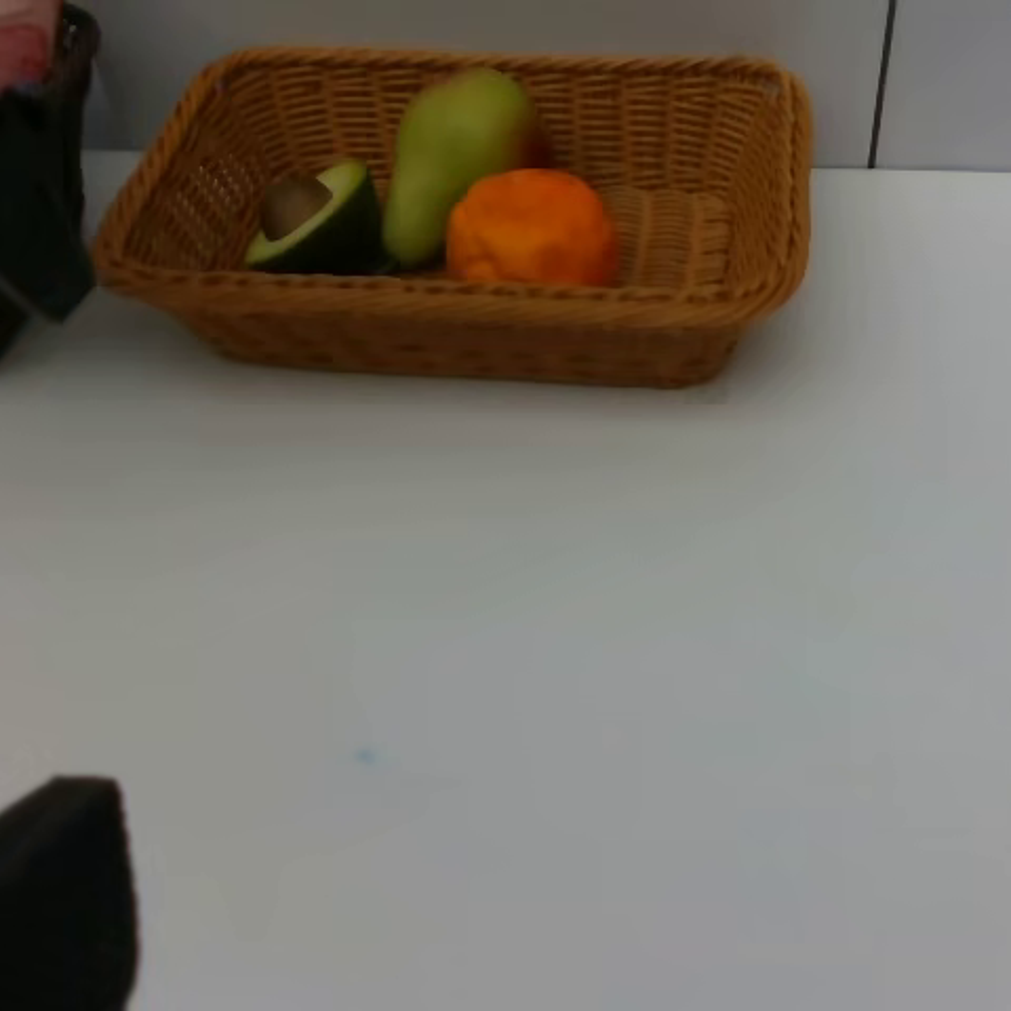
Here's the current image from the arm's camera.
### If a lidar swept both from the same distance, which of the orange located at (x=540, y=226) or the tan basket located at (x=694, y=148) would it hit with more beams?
The tan basket.

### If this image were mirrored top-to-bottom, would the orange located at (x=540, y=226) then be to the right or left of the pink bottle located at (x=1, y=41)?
Right.

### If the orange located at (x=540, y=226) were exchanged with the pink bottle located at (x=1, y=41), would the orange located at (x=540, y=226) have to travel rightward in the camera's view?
No.

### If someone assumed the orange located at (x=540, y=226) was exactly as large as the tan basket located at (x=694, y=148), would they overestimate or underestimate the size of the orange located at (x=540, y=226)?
Overestimate.

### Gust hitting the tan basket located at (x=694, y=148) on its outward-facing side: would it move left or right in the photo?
Left.

